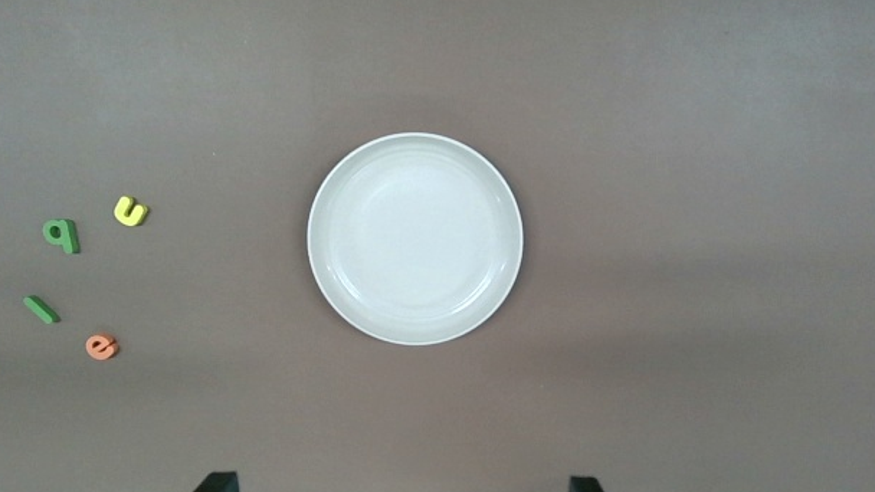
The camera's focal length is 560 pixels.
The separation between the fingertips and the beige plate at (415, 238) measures 38.3 cm.
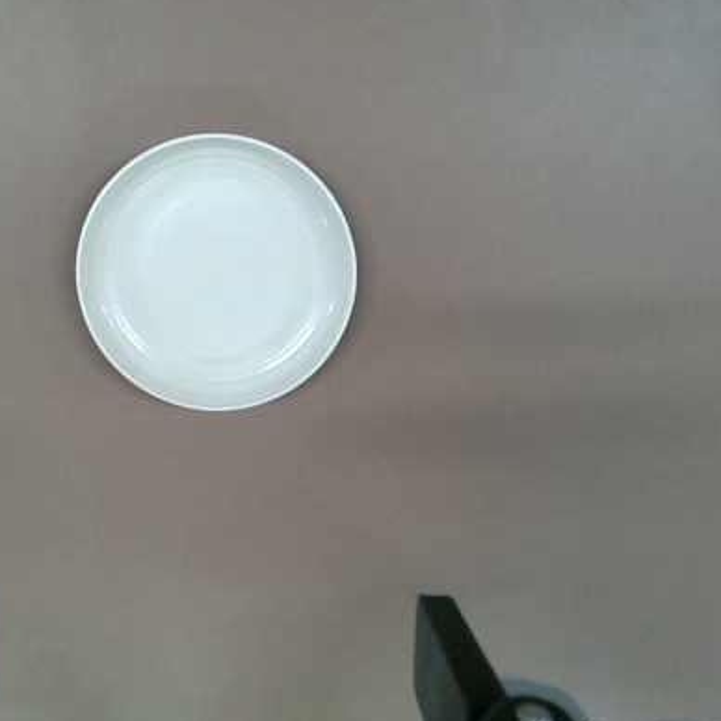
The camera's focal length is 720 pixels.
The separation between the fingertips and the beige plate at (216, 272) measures 38.3 cm.
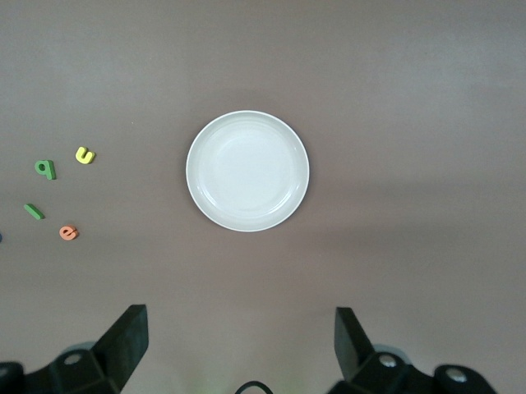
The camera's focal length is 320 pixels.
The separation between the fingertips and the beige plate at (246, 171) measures 38.3 cm.
